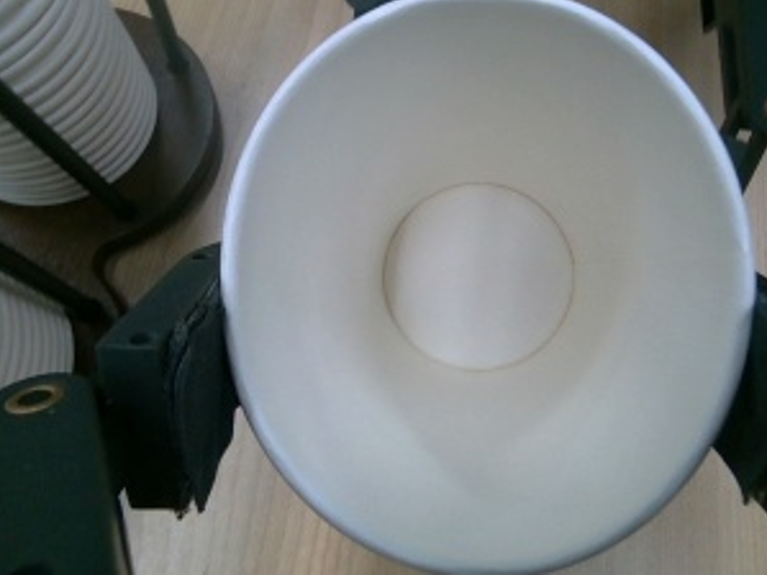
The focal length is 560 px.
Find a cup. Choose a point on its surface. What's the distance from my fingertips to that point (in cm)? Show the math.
Where the fingertips would meet: pixel (442, 304), depth ≈ 11.4 cm
Cup: pixel (478, 278), depth ≈ 12.7 cm
Forward = object depth − fingertip depth = 12.7 − 11.4 = 1.3 cm
Right of the fingertips ≈ 0.9 cm
Down from the fingertips ≈ -0.5 cm
Total distance = √(forward² + right² + down²) = √(1.3² + 0.9² + (-0.5)²) = 1.7 cm
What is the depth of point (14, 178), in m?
0.18
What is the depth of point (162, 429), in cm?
7.0
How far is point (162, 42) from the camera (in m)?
0.21
